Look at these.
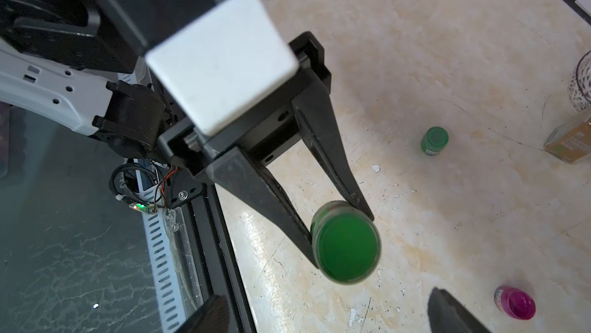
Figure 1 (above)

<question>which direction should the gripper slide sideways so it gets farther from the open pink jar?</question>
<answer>Left.</answer>
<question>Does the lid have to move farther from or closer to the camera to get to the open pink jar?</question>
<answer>Farther.</answer>
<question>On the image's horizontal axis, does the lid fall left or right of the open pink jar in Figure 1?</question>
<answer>Left.</answer>
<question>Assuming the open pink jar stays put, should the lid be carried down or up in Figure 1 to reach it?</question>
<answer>Down.</answer>
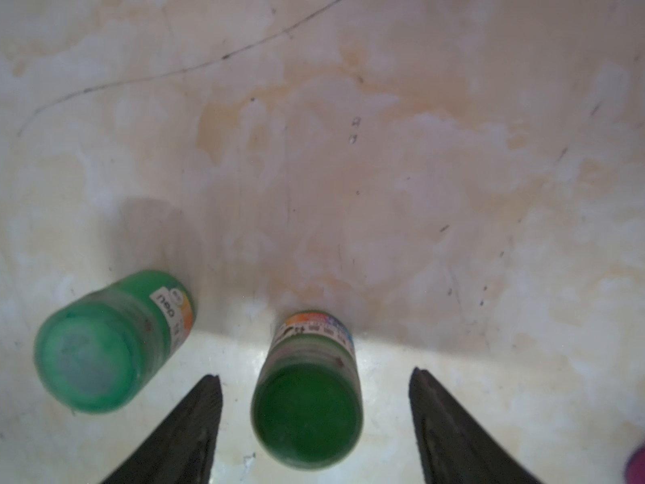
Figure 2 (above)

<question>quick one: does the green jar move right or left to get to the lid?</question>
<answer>Right.</answer>
